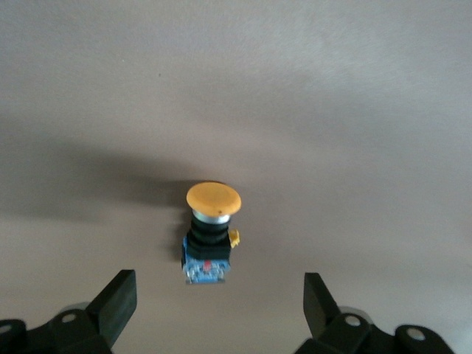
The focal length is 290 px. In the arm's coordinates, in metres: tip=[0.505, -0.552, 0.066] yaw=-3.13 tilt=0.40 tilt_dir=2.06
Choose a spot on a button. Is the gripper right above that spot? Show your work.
Button: at (209, 234)
Spot straight below the gripper: (211, 241)
Error right in the image ≈ -0.001 m
Error up in the image ≈ 0.007 m
Image right, in the arm's axes = (cos(yaw), sin(yaw)) = (cos(-3.13), sin(-3.13)) = (-1.000, -0.012)
Image up, in the arm's axes = (-sin(yaw), cos(yaw)) = (0.012, -1.000)
Move = error right × image right + error up × image up = -0.001 × (-1.000, -0.012) + 0.007 × (0.012, -1.000) = (0.001, -0.007) m
New position = tip + move = (0.505, -0.552) + (0.001, -0.007) = (0.506, -0.559) m
Length of the move = √(0.001² + (-0.007)²) = 0.007 m
Lined up (within 0.02 m)? 0.007 < 0.02, so yes
